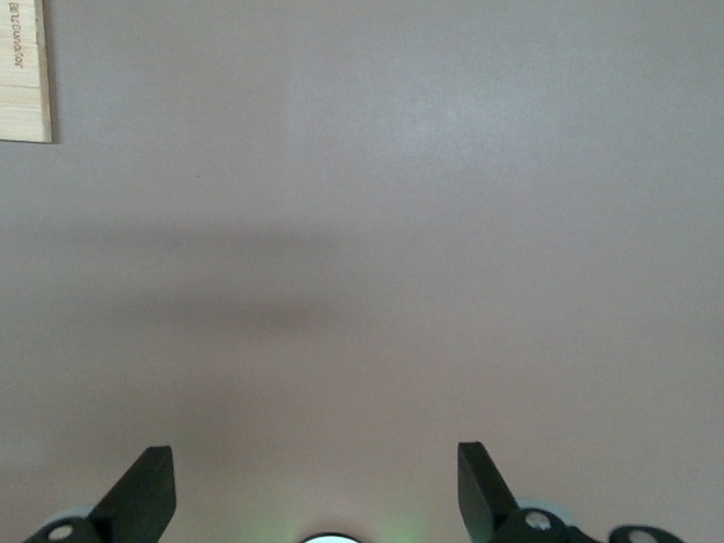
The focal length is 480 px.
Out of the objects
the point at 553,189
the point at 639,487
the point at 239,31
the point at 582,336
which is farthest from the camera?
the point at 639,487

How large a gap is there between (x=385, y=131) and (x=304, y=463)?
467mm

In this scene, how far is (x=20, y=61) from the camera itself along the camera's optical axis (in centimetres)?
56.3

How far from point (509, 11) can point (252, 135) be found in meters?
0.333

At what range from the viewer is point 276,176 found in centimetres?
59.9

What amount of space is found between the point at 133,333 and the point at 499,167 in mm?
523

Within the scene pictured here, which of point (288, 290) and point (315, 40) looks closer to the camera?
point (315, 40)

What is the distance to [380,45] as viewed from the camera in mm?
566

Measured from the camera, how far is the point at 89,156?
595mm

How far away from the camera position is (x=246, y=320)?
2.093ft

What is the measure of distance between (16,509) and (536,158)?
88.9 centimetres

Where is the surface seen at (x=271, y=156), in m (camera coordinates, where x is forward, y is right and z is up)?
(0.594, -0.113, 0.142)

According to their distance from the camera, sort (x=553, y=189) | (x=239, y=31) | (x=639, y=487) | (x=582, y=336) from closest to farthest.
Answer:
(x=239, y=31)
(x=553, y=189)
(x=582, y=336)
(x=639, y=487)

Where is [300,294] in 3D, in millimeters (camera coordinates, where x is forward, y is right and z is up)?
(630, -80, -30)

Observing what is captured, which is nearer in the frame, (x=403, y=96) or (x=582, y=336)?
(x=403, y=96)

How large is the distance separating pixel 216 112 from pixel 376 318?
12.87 inches

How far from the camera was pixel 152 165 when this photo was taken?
1.959 feet

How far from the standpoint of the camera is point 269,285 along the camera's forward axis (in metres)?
0.628

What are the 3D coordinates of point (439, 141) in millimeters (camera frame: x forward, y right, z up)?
(589, 94, 158)

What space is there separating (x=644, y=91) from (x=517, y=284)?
0.271 metres

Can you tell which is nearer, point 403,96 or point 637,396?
point 403,96

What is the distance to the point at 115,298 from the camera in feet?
2.076

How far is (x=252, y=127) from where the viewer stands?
1.926 ft
